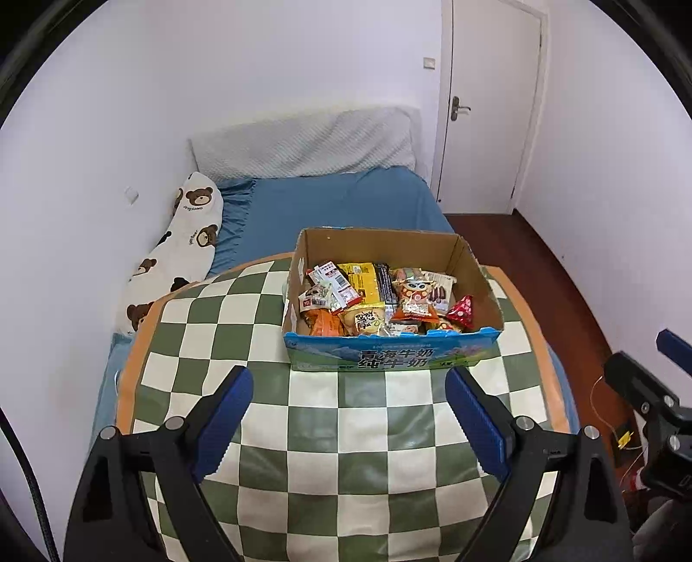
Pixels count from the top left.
The range from the camera to the point at (x=351, y=302) is 18.7 inches.
In this image, the depth of the point at (x=186, y=101) is roughly 45.5 inches.
The depth of the point at (x=446, y=474) is 13.1 inches.
Between the point at (x=359, y=245) and the point at (x=184, y=241), the one that lies farther from the camera is the point at (x=184, y=241).
From where the picture was taken, the point at (x=540, y=270) is about 65.7 inches away.
From where the picture was taken, the point at (x=211, y=502) is about 11.2 inches away.
